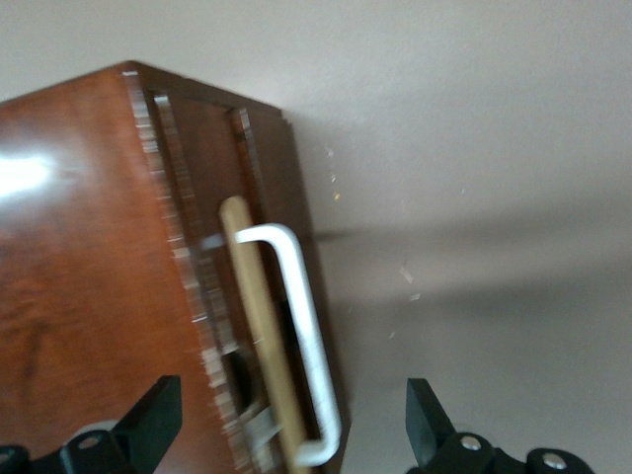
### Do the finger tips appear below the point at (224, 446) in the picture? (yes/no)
No.

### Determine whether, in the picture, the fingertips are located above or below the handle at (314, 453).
Above.

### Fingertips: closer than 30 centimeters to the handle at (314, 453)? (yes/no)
Yes.

